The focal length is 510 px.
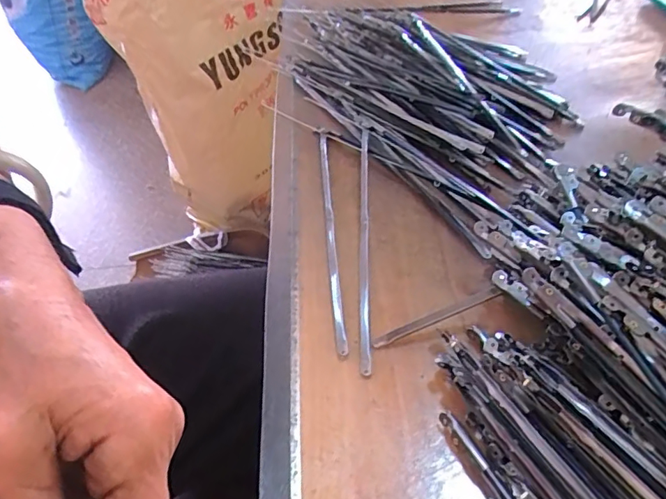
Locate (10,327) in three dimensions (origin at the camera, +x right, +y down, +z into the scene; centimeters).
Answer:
(-11.1, 2.7, 17.4)

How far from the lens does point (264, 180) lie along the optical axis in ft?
3.396

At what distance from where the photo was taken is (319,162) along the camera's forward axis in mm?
344

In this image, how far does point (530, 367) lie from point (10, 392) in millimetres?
188

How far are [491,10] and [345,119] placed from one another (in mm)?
246

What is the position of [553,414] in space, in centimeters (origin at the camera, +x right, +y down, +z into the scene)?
(8.5, 6.4, 19.6)

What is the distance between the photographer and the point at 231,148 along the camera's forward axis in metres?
0.949

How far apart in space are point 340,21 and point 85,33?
1.556 meters

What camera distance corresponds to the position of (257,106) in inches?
37.69

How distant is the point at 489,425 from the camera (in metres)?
0.204

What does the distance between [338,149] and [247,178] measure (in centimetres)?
67.1

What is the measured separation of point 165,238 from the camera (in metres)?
1.198

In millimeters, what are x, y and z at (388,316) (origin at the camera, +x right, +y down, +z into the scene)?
(28, 34, 257)

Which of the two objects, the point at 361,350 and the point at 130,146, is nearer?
the point at 361,350

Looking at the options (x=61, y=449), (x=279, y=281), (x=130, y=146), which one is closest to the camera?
(x=61, y=449)

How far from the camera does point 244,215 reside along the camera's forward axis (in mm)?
1042

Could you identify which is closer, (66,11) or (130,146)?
(130,146)

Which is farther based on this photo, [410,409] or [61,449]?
[410,409]

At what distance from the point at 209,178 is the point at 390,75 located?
0.623 meters

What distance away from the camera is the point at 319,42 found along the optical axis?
0.447 meters

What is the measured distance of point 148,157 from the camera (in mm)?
1398

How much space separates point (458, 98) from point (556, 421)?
0.241 m

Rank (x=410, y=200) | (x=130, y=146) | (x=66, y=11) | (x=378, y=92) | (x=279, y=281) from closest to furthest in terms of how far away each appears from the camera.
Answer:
(x=279, y=281) → (x=410, y=200) → (x=378, y=92) → (x=130, y=146) → (x=66, y=11)
